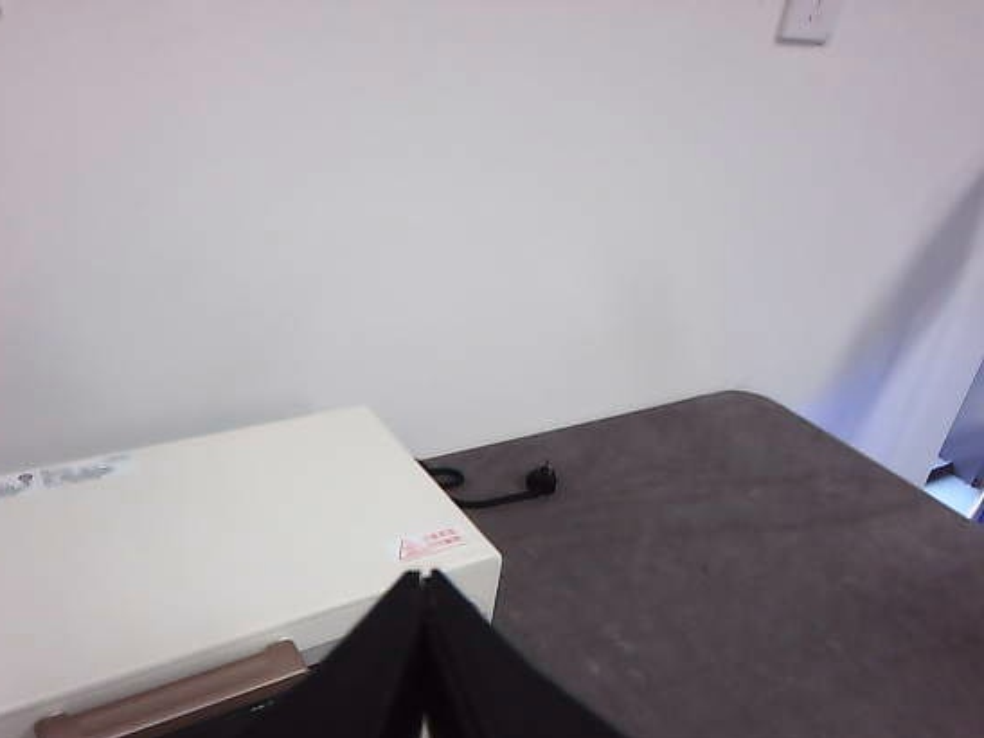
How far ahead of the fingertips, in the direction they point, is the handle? 9.5 inches
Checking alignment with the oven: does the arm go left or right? Left
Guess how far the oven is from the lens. 18.4 inches
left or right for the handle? Left
